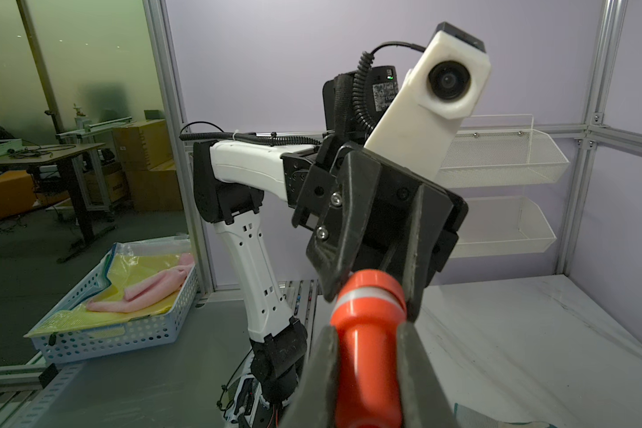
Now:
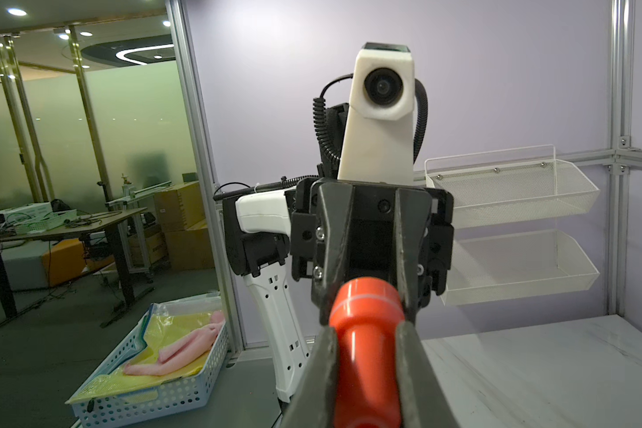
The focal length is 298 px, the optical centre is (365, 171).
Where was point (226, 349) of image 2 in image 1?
[195, 290]
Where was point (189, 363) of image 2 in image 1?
[157, 302]
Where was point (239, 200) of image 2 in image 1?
[215, 146]
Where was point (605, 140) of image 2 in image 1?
[580, 115]
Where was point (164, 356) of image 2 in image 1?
[130, 295]
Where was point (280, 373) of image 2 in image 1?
[253, 315]
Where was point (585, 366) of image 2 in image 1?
[531, 317]
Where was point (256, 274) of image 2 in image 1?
[230, 222]
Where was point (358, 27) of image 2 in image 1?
out of view
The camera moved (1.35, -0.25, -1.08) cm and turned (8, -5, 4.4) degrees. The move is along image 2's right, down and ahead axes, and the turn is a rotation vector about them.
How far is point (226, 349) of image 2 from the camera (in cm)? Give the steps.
Same point in image 1: (195, 290)
Lens distortion: small, but non-square pixels can throw off triangulation
Depth ≈ 79.6 cm
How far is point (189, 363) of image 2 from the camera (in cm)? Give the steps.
Same point in image 1: (157, 302)
Lens distortion: small, but non-square pixels can throw off triangulation
Depth ≈ 73.8 cm
